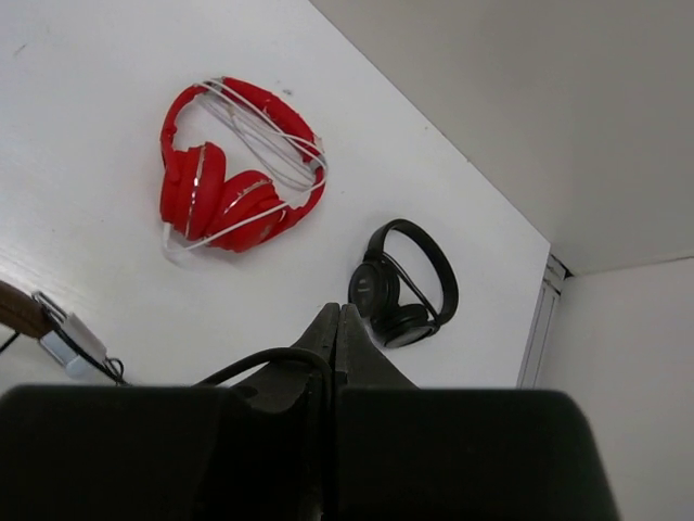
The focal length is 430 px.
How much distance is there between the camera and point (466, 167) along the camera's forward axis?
69.0 centimetres

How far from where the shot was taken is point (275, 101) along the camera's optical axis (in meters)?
0.49

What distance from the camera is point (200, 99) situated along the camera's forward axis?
18.27 inches

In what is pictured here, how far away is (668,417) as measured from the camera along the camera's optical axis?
21.93 inches

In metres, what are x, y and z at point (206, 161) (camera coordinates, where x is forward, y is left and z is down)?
(0.379, 0.134, -0.086)

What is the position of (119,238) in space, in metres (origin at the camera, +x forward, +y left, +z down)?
(0.397, 0.222, -0.018)

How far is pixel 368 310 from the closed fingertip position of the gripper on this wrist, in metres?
0.34

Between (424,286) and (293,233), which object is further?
(424,286)

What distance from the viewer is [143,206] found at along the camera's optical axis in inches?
16.28

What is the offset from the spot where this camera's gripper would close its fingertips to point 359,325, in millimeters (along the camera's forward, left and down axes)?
(-30, -7, 0)

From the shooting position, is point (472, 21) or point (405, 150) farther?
point (405, 150)

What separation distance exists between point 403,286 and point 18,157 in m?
0.41

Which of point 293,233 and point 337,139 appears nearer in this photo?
point 293,233

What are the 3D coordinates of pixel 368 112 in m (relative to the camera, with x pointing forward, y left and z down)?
(0.596, -0.016, -0.203)

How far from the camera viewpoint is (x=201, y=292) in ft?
1.41

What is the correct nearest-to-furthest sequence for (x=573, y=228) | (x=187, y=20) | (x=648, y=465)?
(x=187, y=20) < (x=648, y=465) < (x=573, y=228)

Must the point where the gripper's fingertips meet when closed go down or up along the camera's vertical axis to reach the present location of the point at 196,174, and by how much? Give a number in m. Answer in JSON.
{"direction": "up", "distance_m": 0.092}

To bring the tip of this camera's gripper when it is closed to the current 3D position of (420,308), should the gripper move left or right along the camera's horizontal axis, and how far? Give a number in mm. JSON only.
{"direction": "right", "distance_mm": 81}

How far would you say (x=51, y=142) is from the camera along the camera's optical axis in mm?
382

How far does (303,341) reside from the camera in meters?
0.11

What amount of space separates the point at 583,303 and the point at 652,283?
11.7cm

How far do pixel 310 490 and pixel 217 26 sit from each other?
0.55 metres

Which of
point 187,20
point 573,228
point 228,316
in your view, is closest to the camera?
point 228,316

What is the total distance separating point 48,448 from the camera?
31 millimetres

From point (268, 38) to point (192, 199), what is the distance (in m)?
0.28

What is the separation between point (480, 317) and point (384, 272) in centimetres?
23.2

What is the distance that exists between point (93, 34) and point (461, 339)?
0.57 m
